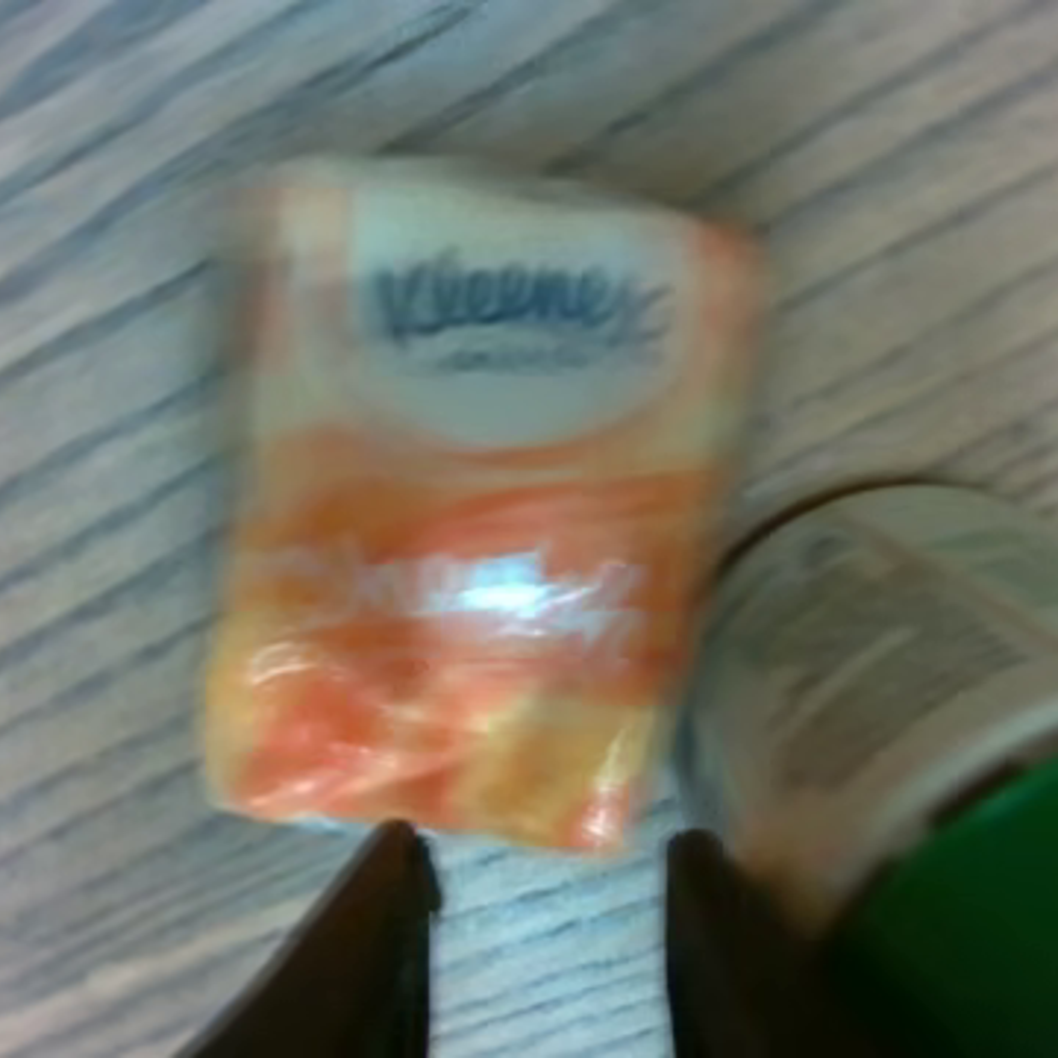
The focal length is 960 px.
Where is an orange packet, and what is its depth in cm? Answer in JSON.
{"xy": [495, 380], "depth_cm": 9.8}
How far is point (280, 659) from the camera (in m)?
0.10
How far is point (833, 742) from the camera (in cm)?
9.1
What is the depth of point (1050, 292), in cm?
12.7
